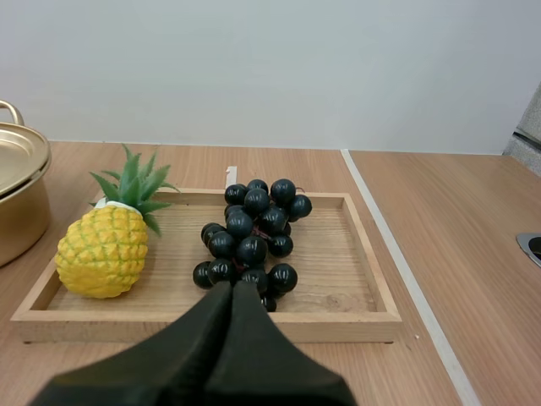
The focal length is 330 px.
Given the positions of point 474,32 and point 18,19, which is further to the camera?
point 474,32

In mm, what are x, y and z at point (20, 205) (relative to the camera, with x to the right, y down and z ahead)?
(-201, -1, 259)

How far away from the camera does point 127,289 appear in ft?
0.775

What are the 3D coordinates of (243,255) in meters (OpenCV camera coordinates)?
(-0.021, 0.034, 0.228)

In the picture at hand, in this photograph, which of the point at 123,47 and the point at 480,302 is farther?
the point at 123,47

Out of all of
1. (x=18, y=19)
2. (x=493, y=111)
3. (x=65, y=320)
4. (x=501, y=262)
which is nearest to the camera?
(x=65, y=320)

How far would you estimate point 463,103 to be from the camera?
463 millimetres

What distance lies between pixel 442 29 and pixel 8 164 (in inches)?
19.23

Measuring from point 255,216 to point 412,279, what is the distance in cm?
15.0

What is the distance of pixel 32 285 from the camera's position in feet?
0.852

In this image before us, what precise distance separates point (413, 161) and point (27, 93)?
536 millimetres

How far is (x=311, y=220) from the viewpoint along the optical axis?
0.339 m

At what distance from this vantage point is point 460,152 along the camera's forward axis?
51.1 centimetres

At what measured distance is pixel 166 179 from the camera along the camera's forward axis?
0.400 meters

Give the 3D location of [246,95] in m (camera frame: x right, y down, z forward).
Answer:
(-0.035, -0.149, 0.438)

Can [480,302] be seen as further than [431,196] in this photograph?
No

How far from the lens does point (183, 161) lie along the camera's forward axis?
43.9 cm

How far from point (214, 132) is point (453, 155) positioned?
14.46 inches

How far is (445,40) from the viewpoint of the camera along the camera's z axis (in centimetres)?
40.9

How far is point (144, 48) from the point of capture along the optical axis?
396 millimetres

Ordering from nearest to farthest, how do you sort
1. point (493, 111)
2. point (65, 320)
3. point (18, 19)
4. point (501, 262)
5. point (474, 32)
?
point (65, 320) → point (501, 262) → point (18, 19) → point (474, 32) → point (493, 111)

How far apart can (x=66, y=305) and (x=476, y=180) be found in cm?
49.1

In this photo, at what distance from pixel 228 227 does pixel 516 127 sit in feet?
1.623
